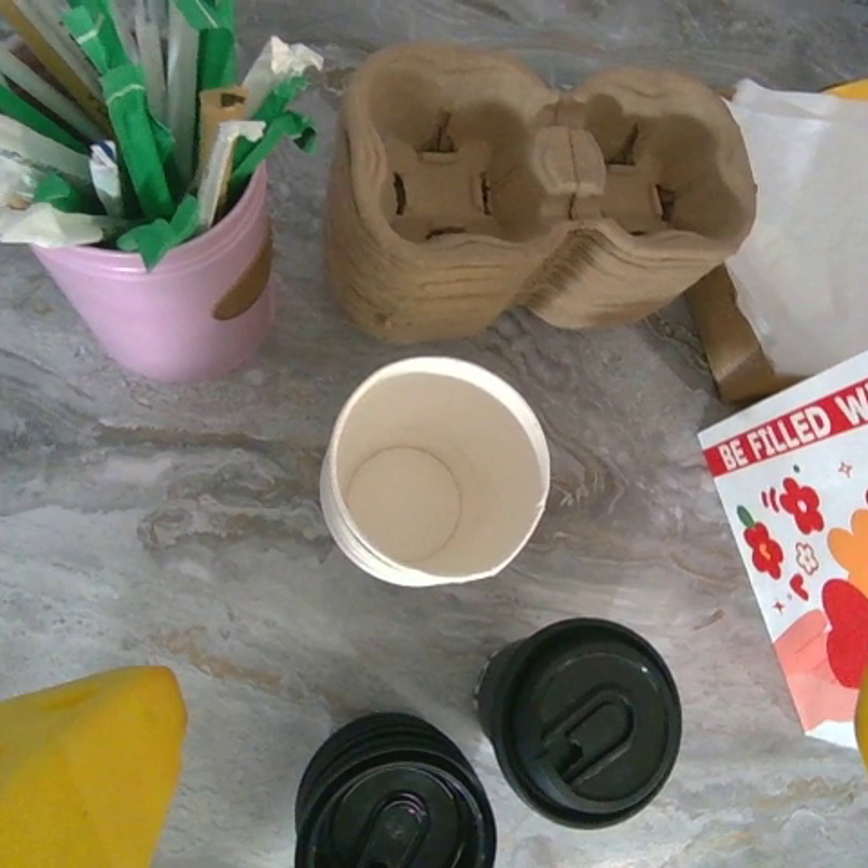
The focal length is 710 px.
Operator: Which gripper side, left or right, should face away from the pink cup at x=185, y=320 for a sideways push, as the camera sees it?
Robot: Right
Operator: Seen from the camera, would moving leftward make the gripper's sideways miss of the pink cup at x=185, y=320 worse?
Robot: No
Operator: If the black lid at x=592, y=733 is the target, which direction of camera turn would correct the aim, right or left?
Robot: Right
